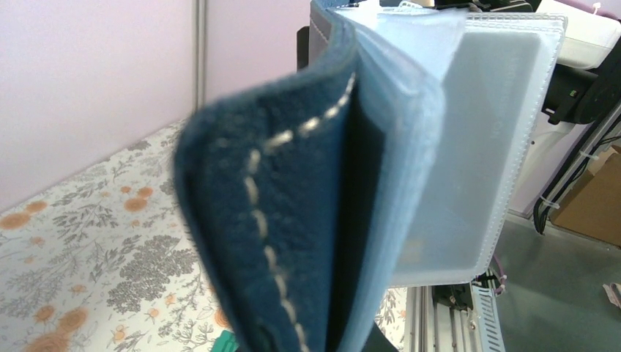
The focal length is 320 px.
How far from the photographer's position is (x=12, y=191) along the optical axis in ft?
1.804

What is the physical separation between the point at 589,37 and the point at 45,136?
0.831 metres

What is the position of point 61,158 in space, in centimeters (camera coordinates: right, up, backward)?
(-49.1, 3.3, -61.4)

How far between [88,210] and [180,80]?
0.446m

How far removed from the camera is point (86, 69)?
60.0 centimetres

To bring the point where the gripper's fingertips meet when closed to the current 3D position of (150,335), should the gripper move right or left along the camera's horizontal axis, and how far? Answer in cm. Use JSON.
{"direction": "left", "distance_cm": 22.1}

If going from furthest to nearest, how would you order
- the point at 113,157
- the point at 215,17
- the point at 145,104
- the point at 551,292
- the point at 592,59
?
the point at 215,17 > the point at 145,104 > the point at 113,157 > the point at 551,292 > the point at 592,59

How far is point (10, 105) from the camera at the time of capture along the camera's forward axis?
19.72 inches

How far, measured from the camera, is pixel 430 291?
587mm

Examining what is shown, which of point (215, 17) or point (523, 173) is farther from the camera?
point (215, 17)

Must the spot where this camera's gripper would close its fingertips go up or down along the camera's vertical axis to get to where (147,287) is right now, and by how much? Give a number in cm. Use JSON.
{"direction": "down", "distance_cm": 13.8}

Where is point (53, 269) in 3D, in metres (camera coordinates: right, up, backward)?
(-0.392, -0.143, -0.475)

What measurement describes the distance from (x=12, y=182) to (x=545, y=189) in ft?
3.785

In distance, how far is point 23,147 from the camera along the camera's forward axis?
0.540 metres

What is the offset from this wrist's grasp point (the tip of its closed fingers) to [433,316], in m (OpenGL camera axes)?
(0.208, -0.209, -0.448)

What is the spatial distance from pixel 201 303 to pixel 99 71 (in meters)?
0.500

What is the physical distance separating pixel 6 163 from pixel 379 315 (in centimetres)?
67.2

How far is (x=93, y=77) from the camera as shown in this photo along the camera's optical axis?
0.620m

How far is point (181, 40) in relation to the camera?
822mm

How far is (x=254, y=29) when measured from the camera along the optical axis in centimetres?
83.7

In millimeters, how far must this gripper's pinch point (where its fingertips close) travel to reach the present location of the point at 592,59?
468

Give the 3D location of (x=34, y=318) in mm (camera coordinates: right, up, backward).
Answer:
(-366, -189, -415)

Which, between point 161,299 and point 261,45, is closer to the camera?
point 161,299

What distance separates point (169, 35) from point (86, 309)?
0.634 m

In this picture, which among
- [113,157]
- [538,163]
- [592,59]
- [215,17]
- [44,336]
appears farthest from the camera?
[215,17]

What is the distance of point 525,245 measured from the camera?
75.6 centimetres

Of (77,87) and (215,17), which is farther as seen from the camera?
(215,17)
